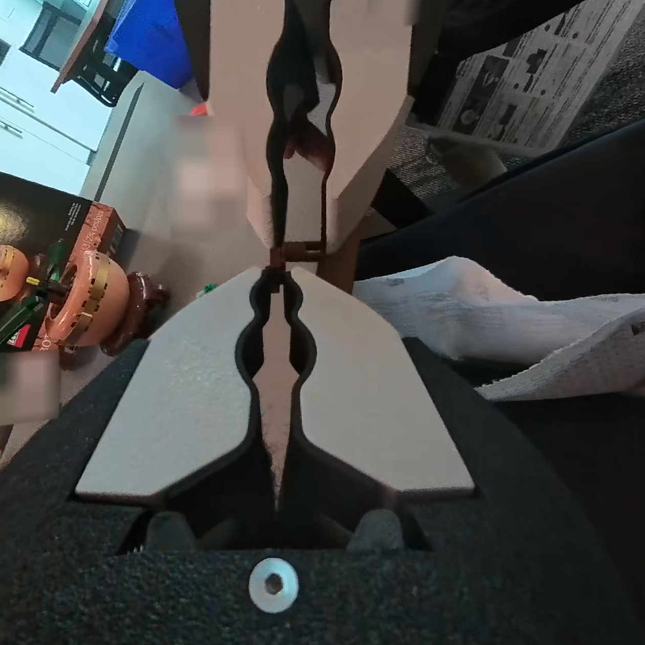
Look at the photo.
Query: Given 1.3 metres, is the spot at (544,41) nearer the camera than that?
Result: yes
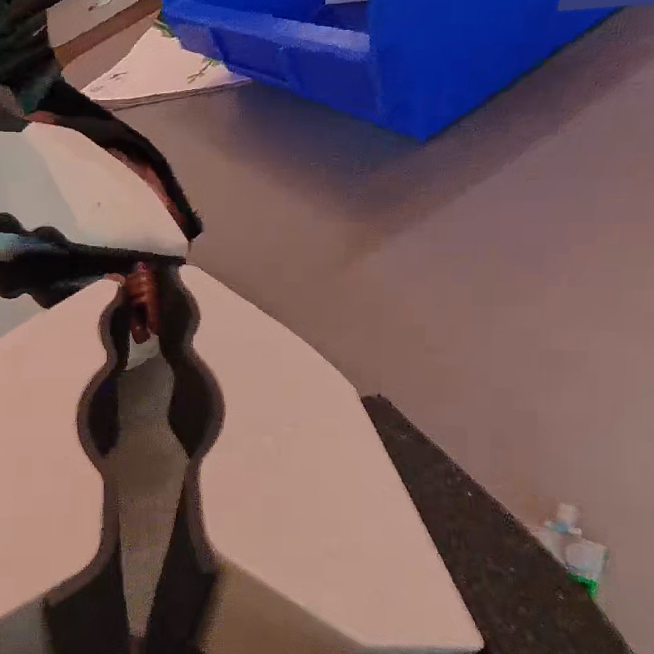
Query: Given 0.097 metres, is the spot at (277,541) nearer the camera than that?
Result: yes
